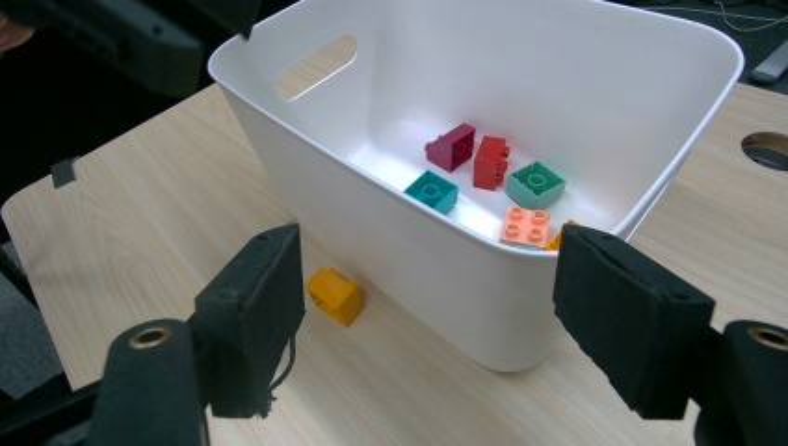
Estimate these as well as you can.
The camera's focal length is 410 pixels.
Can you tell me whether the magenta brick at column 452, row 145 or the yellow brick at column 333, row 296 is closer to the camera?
The yellow brick

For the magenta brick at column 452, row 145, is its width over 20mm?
Yes

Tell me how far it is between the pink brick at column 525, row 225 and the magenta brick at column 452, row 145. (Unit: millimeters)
92mm

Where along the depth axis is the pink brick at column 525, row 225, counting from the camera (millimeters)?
292mm

